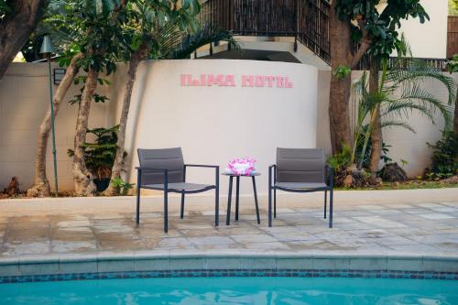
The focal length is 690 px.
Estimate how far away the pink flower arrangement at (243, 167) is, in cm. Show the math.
Opposite edges: (227, 166), (255, 167)
Physical span: about 31.5 cm
Span in the image = sqrt((255 - 227)^2 + (167 - 166)^2) = 28 px
Depth = focal length * physical span / span in the image = 690 * 31.5 / 28 = 776.2 cm
